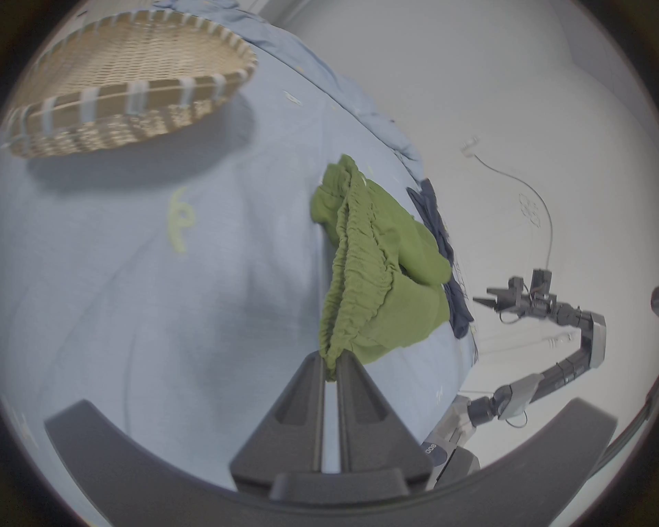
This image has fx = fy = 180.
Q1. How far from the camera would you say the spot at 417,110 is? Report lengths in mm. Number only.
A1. 1201

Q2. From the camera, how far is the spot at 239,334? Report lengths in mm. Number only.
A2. 109

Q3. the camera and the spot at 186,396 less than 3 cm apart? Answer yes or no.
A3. no

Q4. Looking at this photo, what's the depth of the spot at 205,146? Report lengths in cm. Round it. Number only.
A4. 13

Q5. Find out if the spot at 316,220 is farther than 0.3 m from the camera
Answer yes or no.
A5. no

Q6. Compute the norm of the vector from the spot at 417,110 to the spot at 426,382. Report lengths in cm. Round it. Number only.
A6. 197

